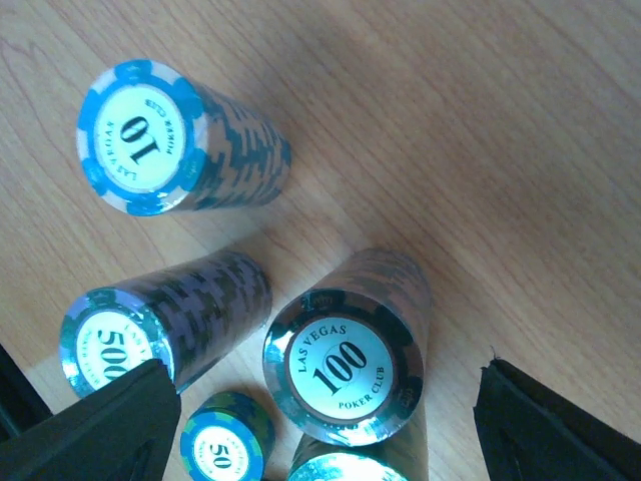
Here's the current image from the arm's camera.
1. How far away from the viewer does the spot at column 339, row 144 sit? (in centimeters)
15.6
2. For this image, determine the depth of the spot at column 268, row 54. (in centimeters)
15.9
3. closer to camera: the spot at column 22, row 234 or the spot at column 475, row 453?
spot at column 475, row 453
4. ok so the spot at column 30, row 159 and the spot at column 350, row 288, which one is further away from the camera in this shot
spot at column 30, row 159
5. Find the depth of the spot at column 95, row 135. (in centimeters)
10.3
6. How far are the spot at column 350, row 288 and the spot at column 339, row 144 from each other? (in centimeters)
7.9
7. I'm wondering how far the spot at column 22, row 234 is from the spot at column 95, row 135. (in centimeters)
13.8
